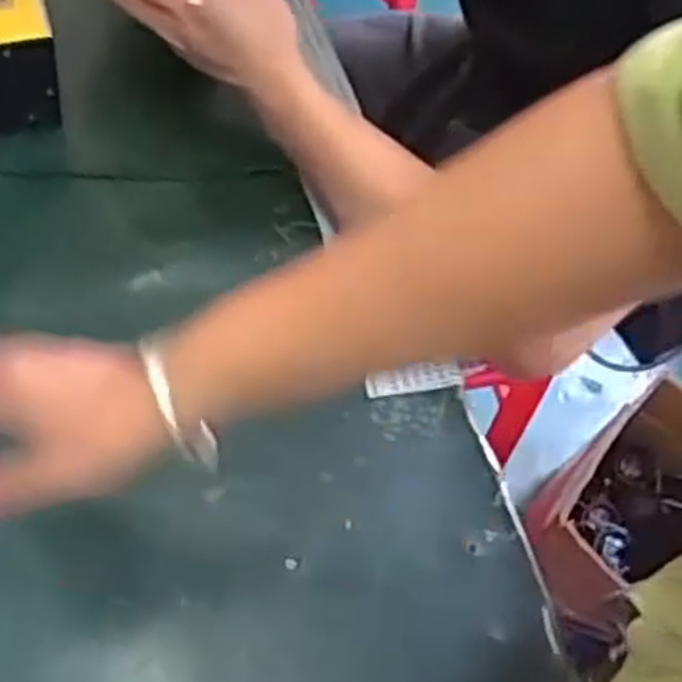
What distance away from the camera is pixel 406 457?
1.929 feet

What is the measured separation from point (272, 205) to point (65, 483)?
33.2cm

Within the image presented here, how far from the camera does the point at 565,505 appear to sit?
1116 millimetres

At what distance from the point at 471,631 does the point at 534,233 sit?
0.936ft

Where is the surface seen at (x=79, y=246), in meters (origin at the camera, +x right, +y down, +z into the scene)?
(-0.175, -0.063, 0.621)

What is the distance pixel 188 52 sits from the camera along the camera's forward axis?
0.63m

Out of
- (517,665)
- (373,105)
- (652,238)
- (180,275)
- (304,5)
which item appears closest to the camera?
(652,238)

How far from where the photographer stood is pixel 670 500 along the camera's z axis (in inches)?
50.77

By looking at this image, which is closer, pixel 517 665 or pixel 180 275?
pixel 517 665

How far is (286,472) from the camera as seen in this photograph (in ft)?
1.89

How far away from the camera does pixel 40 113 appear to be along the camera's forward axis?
2.122 feet

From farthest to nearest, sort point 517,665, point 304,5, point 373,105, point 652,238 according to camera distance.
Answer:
1. point 373,105
2. point 304,5
3. point 517,665
4. point 652,238

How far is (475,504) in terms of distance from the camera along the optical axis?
0.58 m

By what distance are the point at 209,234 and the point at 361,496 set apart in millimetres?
205

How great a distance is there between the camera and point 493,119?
82.5 centimetres

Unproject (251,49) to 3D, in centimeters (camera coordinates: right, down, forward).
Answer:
(-5.8, -17.8, 60.3)

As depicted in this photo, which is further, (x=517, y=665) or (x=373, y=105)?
(x=373, y=105)

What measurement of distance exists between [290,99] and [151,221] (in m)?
0.12

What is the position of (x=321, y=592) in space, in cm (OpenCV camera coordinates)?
(-1.1, 15.1, 55.5)

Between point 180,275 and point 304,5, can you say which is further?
point 304,5

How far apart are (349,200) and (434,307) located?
26.9 centimetres

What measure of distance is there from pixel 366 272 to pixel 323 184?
0.28 metres

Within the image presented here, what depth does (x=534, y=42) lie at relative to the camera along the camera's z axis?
73.3 cm
